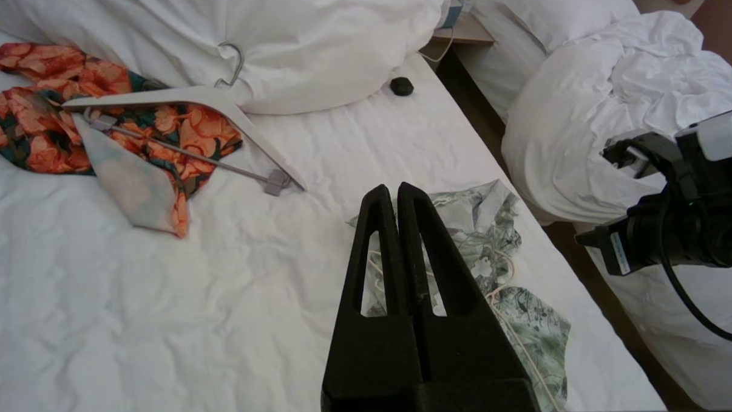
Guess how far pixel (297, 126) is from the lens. approx. 86 centimeters
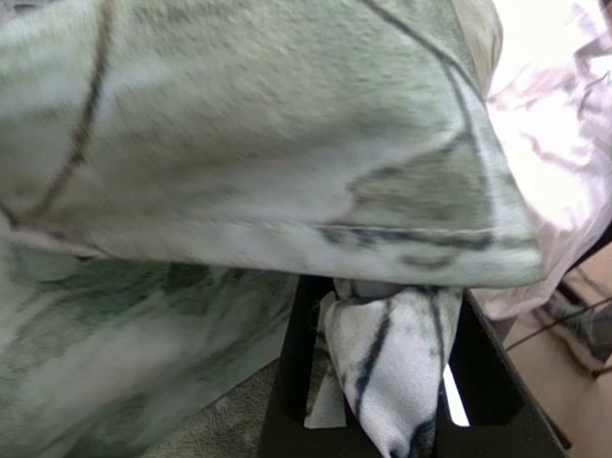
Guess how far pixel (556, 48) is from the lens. approx. 111 centimeters
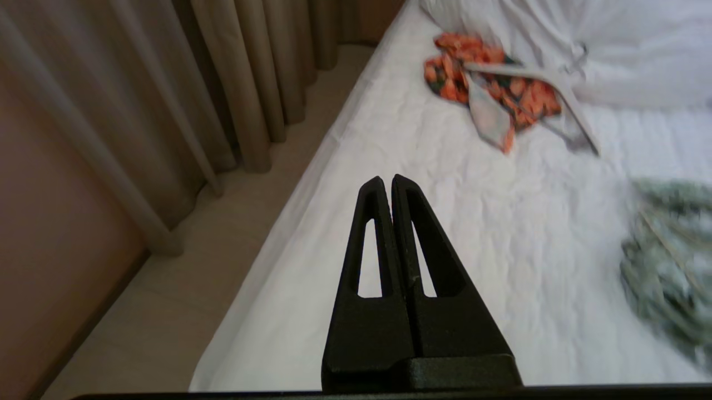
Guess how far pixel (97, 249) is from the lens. approx. 120 centimeters
